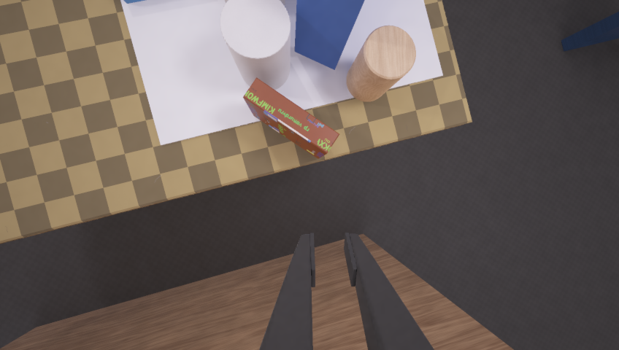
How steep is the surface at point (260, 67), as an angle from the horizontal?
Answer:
90 degrees.
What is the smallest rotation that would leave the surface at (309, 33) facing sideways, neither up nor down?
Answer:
0 degrees.
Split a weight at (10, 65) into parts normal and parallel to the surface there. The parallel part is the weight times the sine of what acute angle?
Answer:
0 degrees.
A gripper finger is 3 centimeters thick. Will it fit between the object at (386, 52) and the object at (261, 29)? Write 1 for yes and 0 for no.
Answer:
1
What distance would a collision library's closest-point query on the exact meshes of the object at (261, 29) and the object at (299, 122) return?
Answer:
1 centimeter.
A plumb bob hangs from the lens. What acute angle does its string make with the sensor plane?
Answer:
85 degrees.
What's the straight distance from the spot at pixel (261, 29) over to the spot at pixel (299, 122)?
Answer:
7 centimeters.
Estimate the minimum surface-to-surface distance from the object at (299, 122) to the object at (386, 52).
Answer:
5 centimeters.
